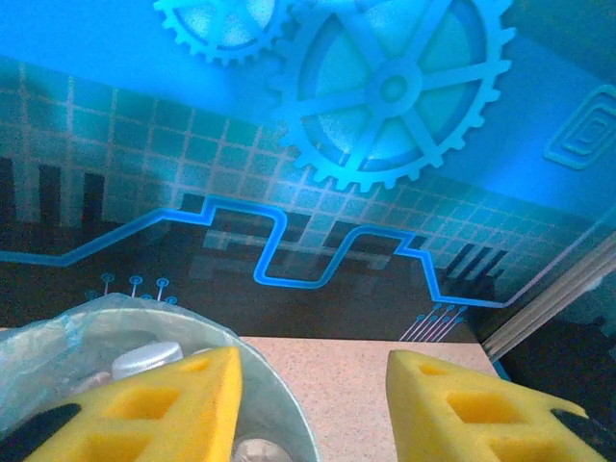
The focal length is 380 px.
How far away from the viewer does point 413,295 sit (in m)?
0.725

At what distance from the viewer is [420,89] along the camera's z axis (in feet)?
1.430

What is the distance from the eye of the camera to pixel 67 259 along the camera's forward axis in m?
0.484

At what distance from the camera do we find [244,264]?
565 millimetres

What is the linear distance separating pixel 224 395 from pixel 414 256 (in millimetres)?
602

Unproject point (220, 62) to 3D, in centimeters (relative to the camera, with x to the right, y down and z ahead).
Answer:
(-8.6, -16.6, 36.8)

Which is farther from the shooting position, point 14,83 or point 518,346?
point 518,346

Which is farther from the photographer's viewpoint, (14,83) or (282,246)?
(282,246)

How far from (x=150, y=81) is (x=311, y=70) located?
16.2cm

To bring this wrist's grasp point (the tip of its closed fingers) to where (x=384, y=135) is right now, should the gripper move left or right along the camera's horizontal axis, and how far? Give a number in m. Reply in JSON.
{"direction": "right", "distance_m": 0.095}

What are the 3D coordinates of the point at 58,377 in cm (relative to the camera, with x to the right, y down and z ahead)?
(-18.1, 10.7, 26.8)

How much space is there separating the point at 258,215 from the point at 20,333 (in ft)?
0.983

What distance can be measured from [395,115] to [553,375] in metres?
0.722

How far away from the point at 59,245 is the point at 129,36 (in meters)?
0.281

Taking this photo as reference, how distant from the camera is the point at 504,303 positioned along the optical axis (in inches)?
32.61

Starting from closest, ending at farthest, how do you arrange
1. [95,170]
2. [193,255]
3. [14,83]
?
[14,83]
[95,170]
[193,255]

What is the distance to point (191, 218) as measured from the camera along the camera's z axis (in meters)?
0.486

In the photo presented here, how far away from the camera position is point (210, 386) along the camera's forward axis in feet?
0.228

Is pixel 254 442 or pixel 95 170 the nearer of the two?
pixel 254 442

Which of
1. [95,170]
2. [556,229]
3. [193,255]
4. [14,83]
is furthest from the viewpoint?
[556,229]

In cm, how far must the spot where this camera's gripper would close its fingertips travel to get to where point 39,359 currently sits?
26.1

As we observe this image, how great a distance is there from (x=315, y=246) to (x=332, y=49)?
28.4 centimetres

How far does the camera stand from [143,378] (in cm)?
7.2

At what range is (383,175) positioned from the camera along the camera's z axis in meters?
0.511

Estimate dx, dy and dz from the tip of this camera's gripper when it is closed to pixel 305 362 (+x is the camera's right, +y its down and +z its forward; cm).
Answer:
(-0.6, 21.1, 60.2)

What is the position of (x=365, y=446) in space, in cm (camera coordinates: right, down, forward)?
(9.5, 35.8, 61.8)

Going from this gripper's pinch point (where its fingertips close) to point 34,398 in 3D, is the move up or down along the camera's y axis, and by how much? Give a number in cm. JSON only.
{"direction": "down", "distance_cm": 8.4}
